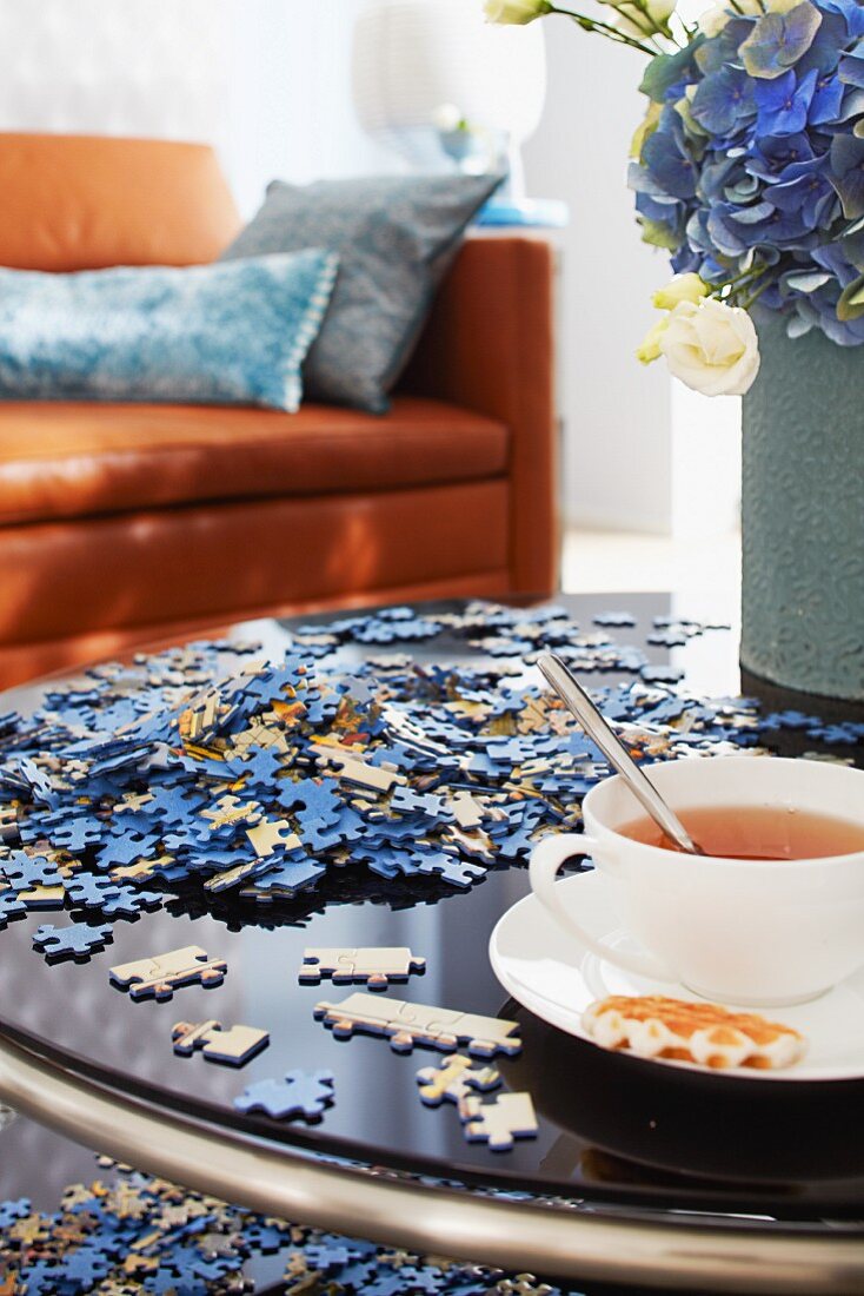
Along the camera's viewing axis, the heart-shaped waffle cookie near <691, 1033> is 64.0 centimetres out.
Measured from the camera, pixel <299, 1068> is 66.7 centimetres away.
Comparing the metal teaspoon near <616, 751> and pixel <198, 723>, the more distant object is pixel <198, 723>.
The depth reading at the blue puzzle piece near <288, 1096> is 65.0 centimetres.
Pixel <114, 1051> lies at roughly 67.7 centimetres from the camera.
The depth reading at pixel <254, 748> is 87.6 centimetres.
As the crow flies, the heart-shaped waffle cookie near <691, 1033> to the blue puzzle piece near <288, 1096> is 11.3 centimetres.
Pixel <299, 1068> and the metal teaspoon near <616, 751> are 13.8 centimetres apart.
